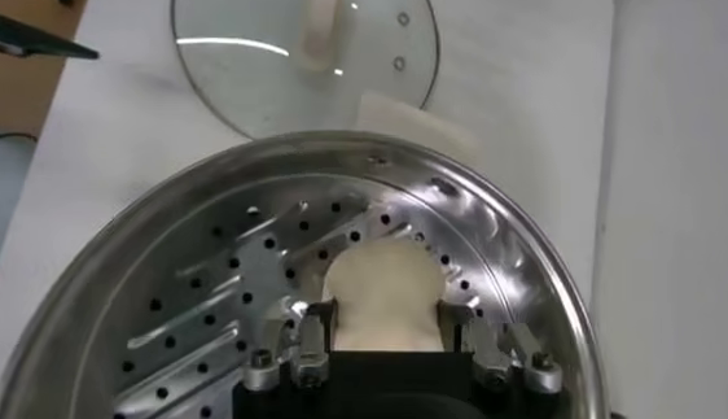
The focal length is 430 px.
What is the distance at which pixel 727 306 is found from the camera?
36.3 centimetres

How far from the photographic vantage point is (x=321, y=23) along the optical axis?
0.38 metres

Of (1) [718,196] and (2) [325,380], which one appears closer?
(2) [325,380]

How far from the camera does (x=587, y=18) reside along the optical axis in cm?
55.0

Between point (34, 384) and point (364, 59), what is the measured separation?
1.268 ft

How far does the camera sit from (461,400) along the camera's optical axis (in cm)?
13.7

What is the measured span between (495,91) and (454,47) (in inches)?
2.78

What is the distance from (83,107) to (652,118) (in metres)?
0.60

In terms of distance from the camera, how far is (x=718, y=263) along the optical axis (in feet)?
1.24

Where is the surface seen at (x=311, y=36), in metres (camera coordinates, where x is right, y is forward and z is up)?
(-0.048, 0.390, 0.158)

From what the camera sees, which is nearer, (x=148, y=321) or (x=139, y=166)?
(x=148, y=321)

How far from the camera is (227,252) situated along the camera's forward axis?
0.28 meters

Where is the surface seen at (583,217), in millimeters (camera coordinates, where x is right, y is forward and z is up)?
(265, 507, -9)

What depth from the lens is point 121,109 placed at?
15.49 inches

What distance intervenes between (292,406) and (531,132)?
45.9cm

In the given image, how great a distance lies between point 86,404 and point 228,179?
0.14 meters

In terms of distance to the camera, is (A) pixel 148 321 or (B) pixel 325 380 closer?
(B) pixel 325 380

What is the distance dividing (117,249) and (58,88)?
0.756 feet

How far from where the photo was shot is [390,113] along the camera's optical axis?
0.45 metres

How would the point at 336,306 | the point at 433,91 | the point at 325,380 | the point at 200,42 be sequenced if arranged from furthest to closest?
the point at 433,91 → the point at 200,42 → the point at 336,306 → the point at 325,380

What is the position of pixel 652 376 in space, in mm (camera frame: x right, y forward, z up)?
(283, 410, -164)

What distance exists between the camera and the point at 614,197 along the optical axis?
507 mm

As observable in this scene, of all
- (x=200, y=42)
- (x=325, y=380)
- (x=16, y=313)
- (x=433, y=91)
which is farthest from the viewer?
(x=433, y=91)
